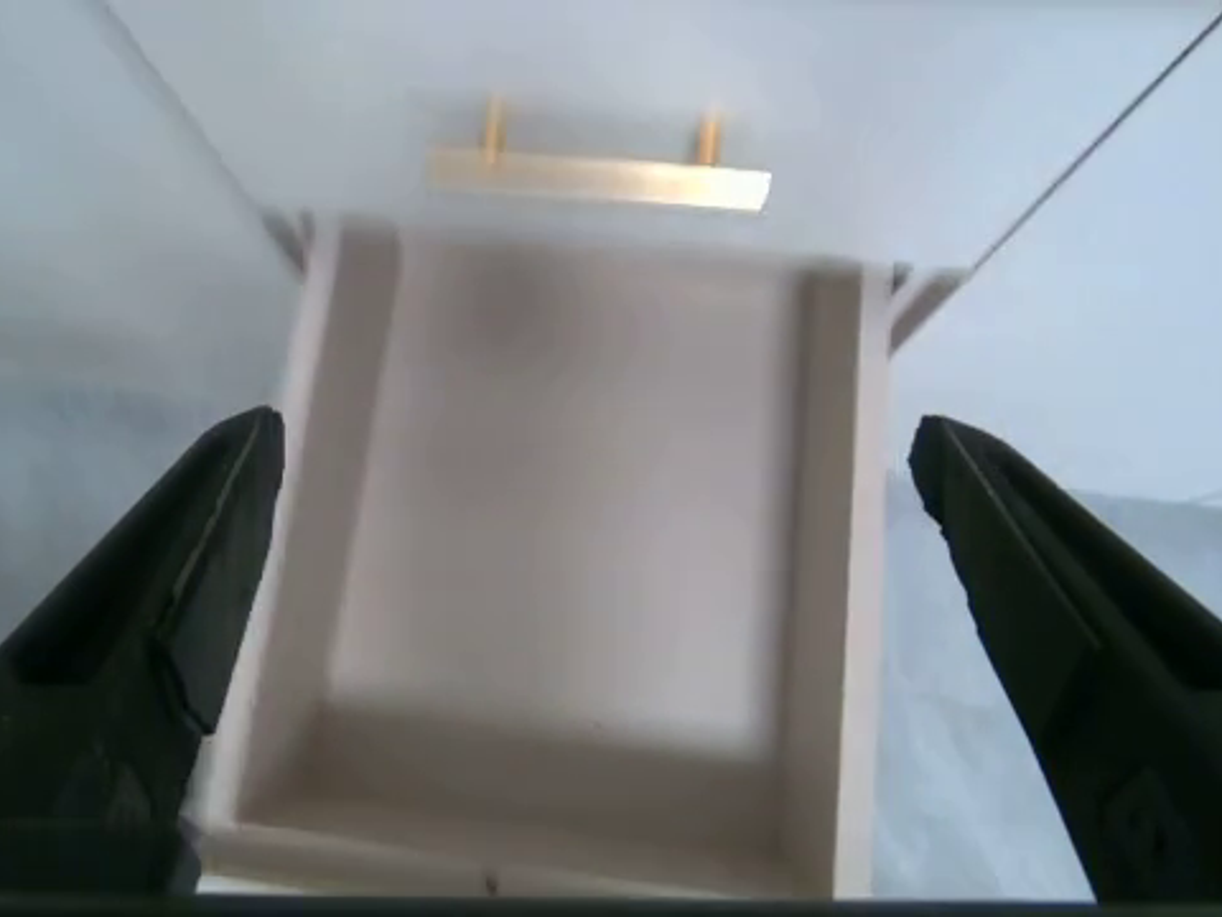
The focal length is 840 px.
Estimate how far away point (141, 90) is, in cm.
30.7
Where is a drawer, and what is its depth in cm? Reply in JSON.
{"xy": [912, 110], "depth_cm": 28.4}
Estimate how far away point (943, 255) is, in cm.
38.3
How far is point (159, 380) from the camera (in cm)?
69.7
